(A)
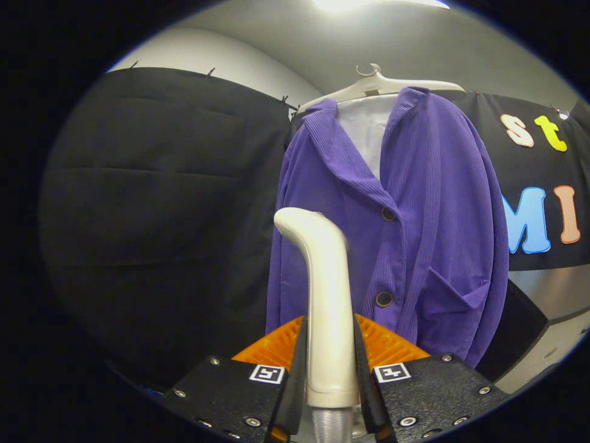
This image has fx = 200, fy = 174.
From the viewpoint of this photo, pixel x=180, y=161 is 68.1 cm away.
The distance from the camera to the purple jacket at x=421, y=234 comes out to 20.4 cm.
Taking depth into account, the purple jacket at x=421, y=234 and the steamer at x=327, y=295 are 16.0 cm apart.
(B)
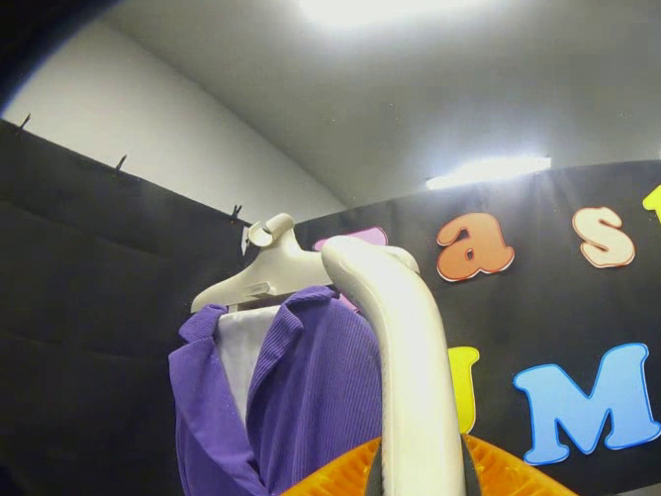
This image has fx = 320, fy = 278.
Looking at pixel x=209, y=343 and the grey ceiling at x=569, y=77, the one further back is the grey ceiling at x=569, y=77.
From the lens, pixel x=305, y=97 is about 223.5 cm away.
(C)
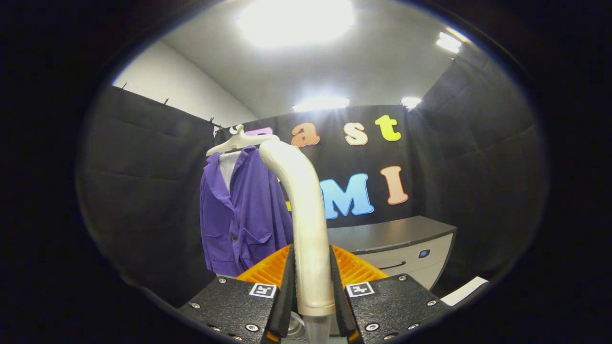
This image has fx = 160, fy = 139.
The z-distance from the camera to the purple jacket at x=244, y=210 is 48.8 cm.
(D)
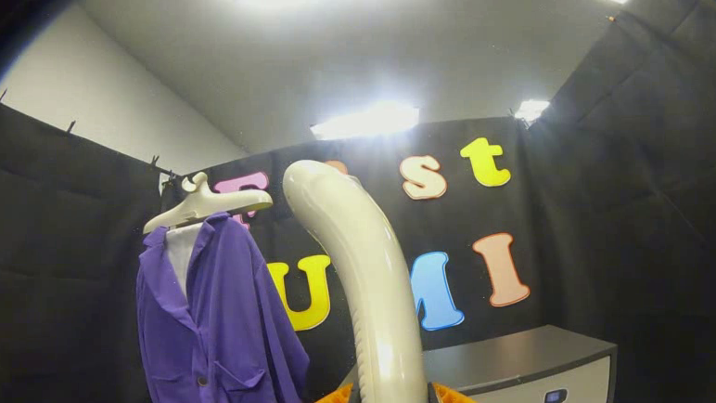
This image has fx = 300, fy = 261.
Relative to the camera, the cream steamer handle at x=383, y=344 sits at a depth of 11.2 cm.
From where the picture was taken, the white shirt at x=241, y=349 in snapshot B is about 37.6 cm away.
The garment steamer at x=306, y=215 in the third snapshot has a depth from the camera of 12.8 cm.
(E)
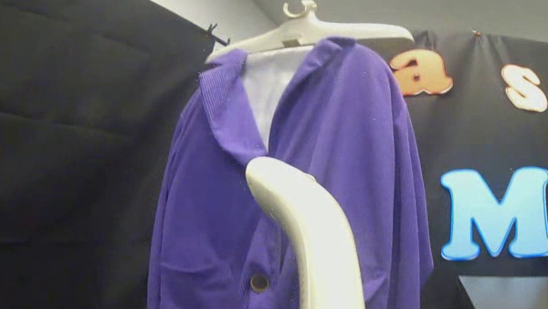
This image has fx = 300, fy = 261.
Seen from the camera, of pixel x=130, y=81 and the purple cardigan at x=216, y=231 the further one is pixel x=130, y=81.
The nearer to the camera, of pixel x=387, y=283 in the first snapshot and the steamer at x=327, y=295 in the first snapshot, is the steamer at x=327, y=295 in the first snapshot.
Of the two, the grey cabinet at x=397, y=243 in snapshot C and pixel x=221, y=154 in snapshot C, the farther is pixel x=221, y=154 in snapshot C.
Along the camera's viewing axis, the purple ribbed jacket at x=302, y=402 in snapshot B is 28.3 cm out.
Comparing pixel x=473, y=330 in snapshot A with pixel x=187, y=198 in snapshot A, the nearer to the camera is pixel x=473, y=330 in snapshot A.
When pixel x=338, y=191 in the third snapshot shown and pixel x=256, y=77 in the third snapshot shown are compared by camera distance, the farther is pixel x=256, y=77 in the third snapshot shown.
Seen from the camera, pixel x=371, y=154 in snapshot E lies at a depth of 33.7 cm.
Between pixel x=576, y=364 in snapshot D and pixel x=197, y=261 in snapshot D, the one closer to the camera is pixel x=576, y=364 in snapshot D.
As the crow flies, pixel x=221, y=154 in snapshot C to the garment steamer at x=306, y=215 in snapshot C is 62.6 cm.
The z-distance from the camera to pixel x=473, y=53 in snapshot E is 92.4 cm.
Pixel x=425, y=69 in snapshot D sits 265.8 cm from the camera.
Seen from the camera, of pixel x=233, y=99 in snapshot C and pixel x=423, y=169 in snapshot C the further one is pixel x=233, y=99 in snapshot C.
